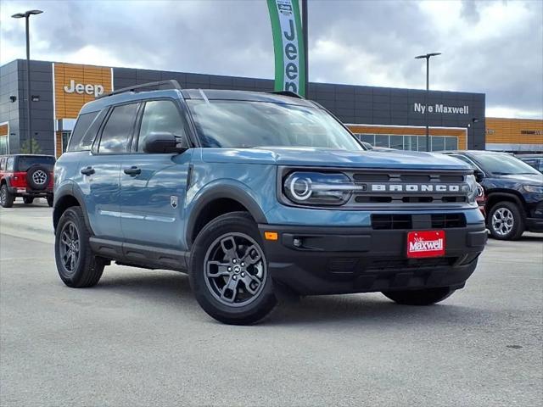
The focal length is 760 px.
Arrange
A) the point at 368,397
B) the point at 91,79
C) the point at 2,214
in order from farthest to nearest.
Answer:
the point at 91,79 > the point at 2,214 > the point at 368,397

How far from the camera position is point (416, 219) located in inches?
214

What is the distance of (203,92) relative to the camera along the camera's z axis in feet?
22.1

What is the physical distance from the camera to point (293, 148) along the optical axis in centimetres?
573

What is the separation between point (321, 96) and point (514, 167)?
5210 cm

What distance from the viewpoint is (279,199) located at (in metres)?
5.32

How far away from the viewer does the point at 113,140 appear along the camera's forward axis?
7.42 metres

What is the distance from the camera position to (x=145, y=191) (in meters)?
6.55

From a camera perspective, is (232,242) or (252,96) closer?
(232,242)

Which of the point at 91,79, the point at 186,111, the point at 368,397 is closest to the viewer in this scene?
the point at 368,397

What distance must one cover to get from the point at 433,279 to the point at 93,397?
2768 mm

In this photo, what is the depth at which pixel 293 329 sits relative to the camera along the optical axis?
18.3ft

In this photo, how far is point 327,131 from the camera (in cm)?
694

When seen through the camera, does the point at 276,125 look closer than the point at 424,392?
No

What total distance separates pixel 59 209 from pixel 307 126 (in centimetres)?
314

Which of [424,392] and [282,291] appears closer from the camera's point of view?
[424,392]

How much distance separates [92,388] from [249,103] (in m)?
3.25

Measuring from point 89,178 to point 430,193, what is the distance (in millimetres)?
3548

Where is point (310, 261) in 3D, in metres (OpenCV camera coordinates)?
(0.27, 0.40, 5.21)

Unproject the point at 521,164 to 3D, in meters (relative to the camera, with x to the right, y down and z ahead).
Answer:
(4.74, -0.75, 14.37)

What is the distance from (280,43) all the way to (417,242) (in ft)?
28.6

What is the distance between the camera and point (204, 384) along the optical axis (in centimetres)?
425

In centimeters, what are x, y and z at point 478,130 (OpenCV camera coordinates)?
(2044, -726, 7488)
